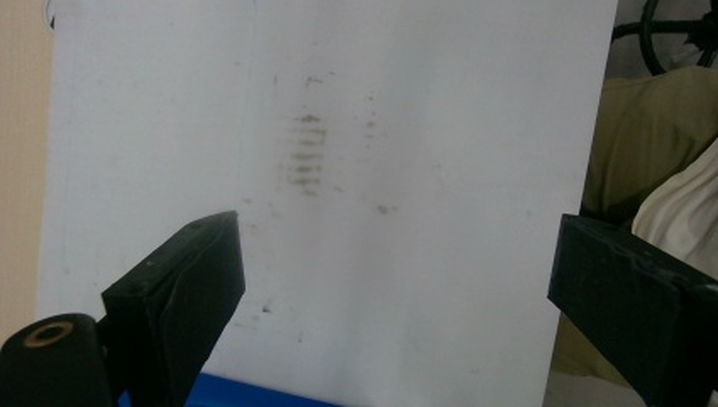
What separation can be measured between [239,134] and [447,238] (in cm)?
21.0

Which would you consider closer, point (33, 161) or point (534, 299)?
point (534, 299)

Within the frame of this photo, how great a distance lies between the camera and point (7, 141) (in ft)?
1.224

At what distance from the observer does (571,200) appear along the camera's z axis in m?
0.306

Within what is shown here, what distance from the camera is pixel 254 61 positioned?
333 millimetres

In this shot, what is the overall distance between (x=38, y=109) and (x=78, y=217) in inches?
4.56

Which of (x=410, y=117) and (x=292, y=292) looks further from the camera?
(x=292, y=292)

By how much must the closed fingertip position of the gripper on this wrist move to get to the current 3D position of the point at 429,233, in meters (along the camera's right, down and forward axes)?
(0.051, 0.018, 0.208)

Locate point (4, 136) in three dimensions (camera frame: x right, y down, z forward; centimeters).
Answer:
(-36.3, -6.9, 37.4)

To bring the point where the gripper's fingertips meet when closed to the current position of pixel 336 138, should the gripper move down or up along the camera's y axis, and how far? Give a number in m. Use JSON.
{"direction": "up", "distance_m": 0.066}

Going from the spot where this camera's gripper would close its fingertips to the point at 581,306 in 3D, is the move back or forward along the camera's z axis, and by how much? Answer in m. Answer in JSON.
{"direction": "back", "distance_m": 0.030}

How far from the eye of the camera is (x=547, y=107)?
0.998 feet

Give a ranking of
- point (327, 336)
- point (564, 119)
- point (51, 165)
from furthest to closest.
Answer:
point (51, 165)
point (327, 336)
point (564, 119)

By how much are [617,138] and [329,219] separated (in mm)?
349

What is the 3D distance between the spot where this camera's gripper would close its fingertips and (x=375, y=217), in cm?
21.3

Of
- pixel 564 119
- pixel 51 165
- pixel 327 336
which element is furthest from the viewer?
pixel 51 165

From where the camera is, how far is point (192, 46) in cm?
34.0

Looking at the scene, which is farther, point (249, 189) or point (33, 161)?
point (33, 161)

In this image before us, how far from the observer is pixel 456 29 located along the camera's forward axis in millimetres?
310

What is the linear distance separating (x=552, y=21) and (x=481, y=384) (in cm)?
31.4

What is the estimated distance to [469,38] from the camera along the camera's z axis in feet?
1.015

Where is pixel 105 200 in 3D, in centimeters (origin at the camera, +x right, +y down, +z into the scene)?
(-25.0, -0.3, 35.9)

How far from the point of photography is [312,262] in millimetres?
336

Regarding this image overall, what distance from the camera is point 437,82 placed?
1.032ft

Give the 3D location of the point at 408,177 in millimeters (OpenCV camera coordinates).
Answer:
(43, -23, 322)

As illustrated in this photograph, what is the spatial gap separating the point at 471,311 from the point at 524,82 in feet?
0.655

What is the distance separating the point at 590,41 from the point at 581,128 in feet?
0.230
